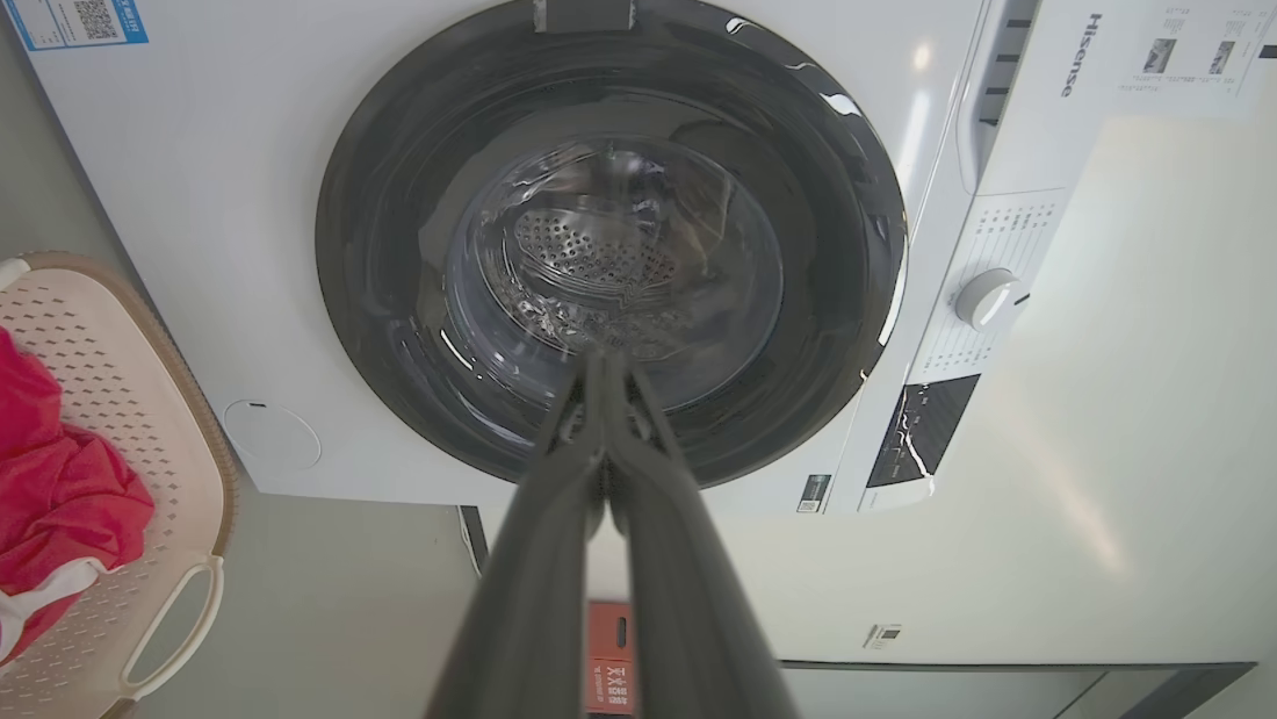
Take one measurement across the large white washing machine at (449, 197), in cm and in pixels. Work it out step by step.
Physical size ≈ 89.9 cm
Edges: (99, 197), (1068, 197)
Size in the image = 1068 − 99 = 969 px
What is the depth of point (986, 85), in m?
0.465
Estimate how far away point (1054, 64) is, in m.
0.461
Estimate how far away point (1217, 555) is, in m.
1.009
